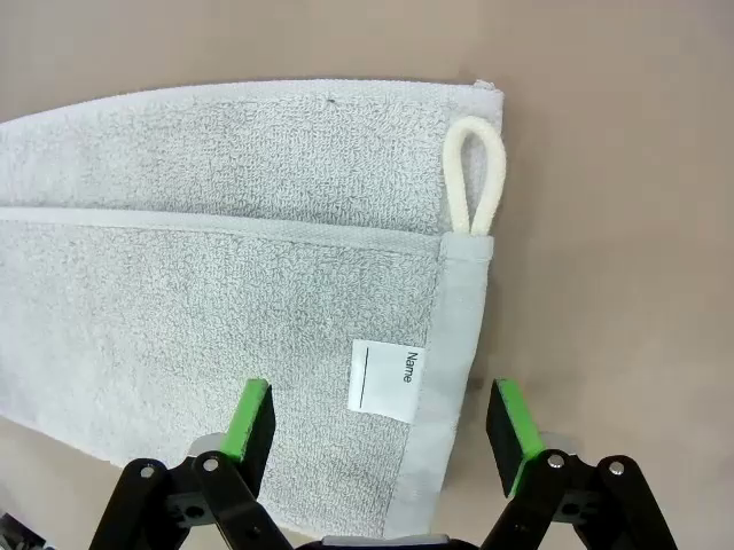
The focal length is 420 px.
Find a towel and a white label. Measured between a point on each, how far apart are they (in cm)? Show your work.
Towel: at (204, 237), depth ≈ 15.0 cm
White label: at (385, 375), depth ≈ 16.0 cm
Gap in the image plane ≈ 8.7 cm
Depth gap = 16.0 - 15.0 = 1.0 cm
Distance = √(gap in the image plane² + depth gap²) = √(8.7² + 1.0²) = 8.8 cm
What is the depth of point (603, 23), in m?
0.102
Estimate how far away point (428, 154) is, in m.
0.128
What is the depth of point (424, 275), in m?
0.141
